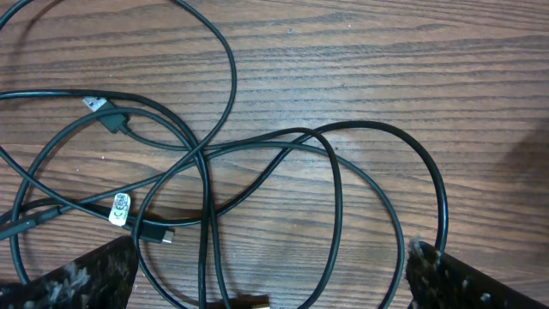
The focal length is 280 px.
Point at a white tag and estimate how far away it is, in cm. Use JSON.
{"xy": [120, 209], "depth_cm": 18.4}
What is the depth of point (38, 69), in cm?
19.4
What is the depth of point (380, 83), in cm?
21.2
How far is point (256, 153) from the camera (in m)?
0.204
